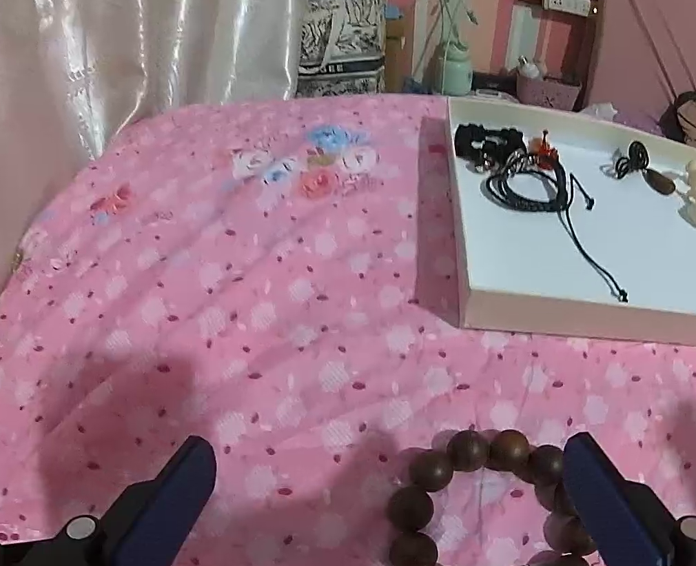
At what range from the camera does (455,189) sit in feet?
0.901

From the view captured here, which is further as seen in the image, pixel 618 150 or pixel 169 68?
pixel 169 68

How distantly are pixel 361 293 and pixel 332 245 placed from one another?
0.140ft

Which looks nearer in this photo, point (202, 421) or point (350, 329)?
point (202, 421)

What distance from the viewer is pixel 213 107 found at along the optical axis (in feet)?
1.451

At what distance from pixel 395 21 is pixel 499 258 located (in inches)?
34.58

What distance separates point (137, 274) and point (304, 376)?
0.131 m

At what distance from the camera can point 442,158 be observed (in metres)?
0.344

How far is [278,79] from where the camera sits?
26.81 inches

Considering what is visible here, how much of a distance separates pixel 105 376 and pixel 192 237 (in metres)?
0.109

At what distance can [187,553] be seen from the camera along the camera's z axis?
0.151m

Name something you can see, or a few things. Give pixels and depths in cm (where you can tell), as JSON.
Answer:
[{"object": "pink floral bedspread", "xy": [263, 309], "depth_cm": 23.6}, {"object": "brown wooden bead bracelet", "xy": [490, 527]}]

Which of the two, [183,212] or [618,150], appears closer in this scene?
[183,212]

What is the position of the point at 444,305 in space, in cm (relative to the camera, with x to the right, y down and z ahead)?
(5.5, 1.2, 24.1)

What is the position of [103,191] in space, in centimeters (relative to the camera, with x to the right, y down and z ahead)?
(-22.0, -8.6, 33.1)

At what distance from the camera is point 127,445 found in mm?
183

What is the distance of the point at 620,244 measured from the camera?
0.272m

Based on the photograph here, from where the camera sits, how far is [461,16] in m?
1.046
